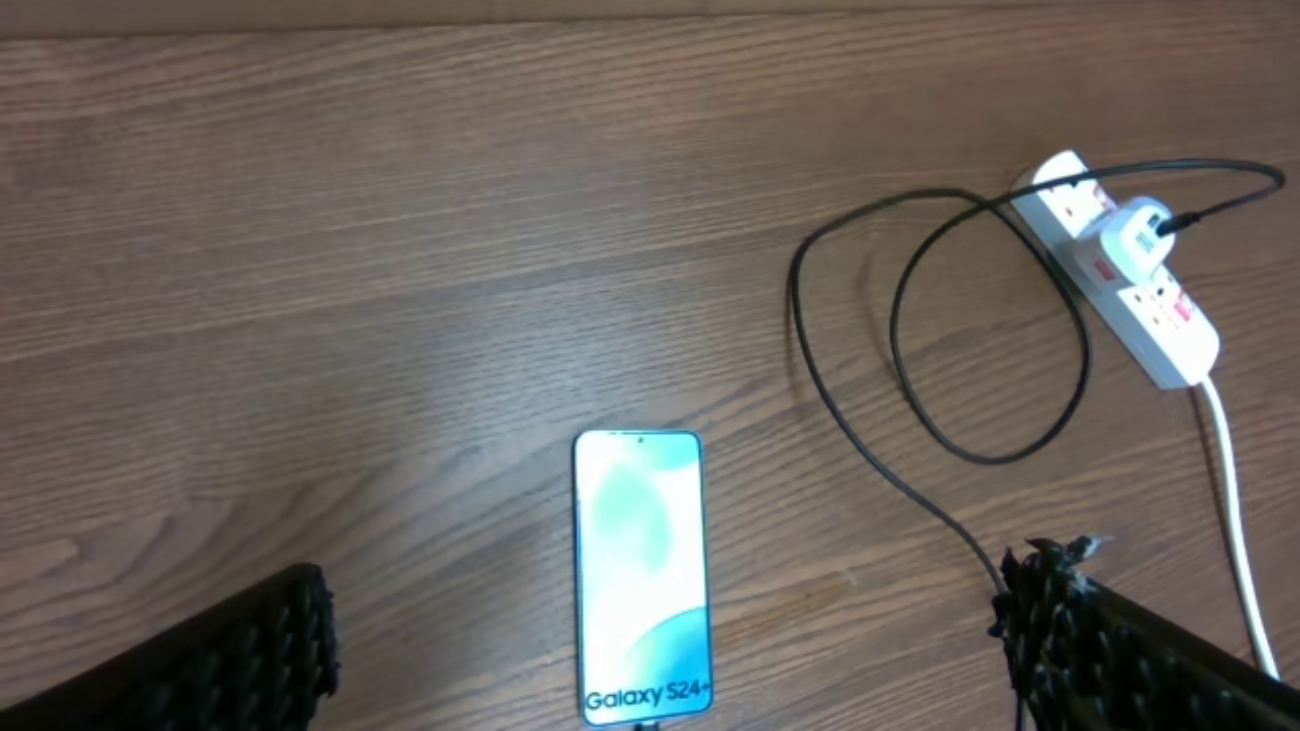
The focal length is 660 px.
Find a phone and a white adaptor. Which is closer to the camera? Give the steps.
Phone: pixel (638, 468), depth ≈ 38.0 cm
White adaptor: pixel (1099, 236), depth ≈ 46.4 cm
Comparison: 38.0 < 46.4
Answer: phone
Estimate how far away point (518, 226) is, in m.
0.394
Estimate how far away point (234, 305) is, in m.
0.342
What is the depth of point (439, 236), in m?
0.380
